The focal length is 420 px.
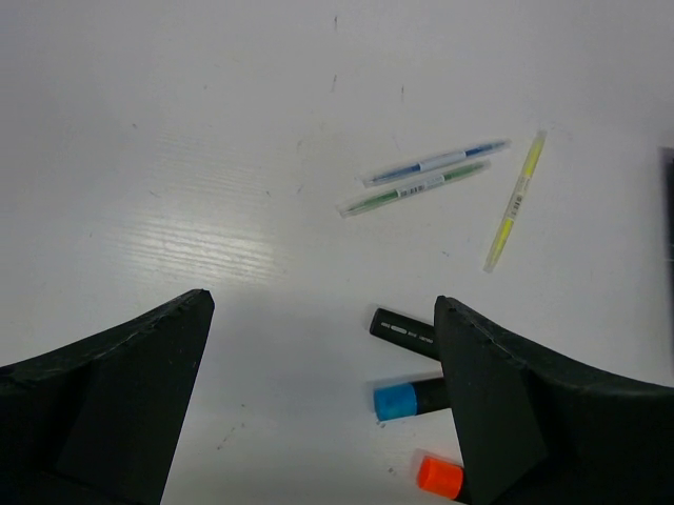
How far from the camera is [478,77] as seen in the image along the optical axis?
1.308ft

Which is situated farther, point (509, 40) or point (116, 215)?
point (509, 40)

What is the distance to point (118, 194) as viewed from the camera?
0.322 metres

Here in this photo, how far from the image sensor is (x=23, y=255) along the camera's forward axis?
1.004 ft

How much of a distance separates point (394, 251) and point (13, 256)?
0.980 feet

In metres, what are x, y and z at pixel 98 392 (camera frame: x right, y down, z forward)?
(-0.048, 0.027, 0.082)

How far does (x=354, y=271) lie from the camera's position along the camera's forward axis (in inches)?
14.12

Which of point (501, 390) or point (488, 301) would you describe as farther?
point (488, 301)

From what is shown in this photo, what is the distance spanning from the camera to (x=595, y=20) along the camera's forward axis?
0.435 m

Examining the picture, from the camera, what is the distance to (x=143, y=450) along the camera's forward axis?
10.2 cm

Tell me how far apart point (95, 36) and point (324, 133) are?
19.8 centimetres

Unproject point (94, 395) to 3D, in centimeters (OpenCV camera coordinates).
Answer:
(-4.8, 2.7, 8.1)

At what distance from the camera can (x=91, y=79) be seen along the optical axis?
12.77 inches

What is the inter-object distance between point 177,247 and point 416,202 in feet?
0.685

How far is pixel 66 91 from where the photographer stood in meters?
0.320

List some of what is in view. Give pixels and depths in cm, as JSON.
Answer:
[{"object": "green pen", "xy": [416, 188], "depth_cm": 37.6}, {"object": "blue pen", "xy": [437, 162], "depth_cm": 38.2}]

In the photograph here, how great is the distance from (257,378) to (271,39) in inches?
11.37

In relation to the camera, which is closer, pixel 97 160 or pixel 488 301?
pixel 97 160
